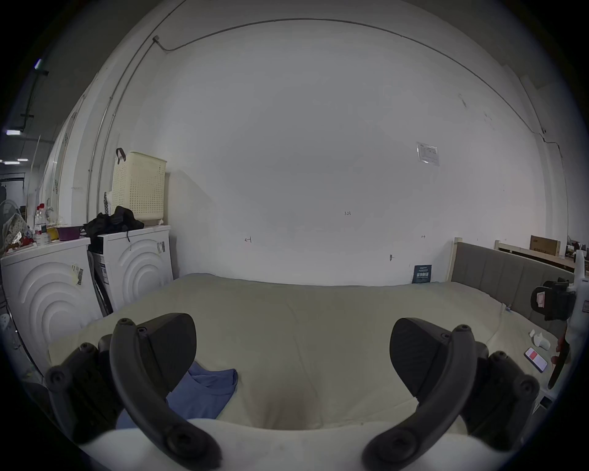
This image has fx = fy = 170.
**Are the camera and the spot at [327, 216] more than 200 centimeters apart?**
No

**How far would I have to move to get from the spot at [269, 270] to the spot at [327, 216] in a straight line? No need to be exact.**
In the real scene, the spot at [269, 270] and the spot at [327, 216] are separated by 52 centimeters, point to point.

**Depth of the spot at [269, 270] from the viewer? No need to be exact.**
The camera depth at the spot at [269, 270] is 114 centimeters.

